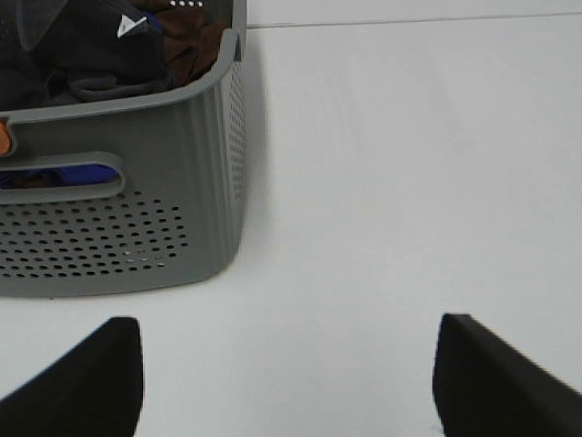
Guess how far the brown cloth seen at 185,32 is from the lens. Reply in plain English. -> The z-distance from the camera to the brown cloth seen at 185,32 is 60.2 centimetres.
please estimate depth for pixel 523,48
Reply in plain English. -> The distance from the camera to pixel 523,48 is 67.4 centimetres.
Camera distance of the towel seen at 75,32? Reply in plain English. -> The towel seen at 75,32 appears at a camera distance of 42.4 centimetres.
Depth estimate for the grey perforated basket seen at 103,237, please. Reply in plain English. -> The grey perforated basket seen at 103,237 lies at roughly 37.9 centimetres from the camera.
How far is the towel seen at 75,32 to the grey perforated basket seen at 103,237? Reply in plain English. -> Measured in 3D, the distance from the towel seen at 75,32 to the grey perforated basket seen at 103,237 is 16.9 centimetres.
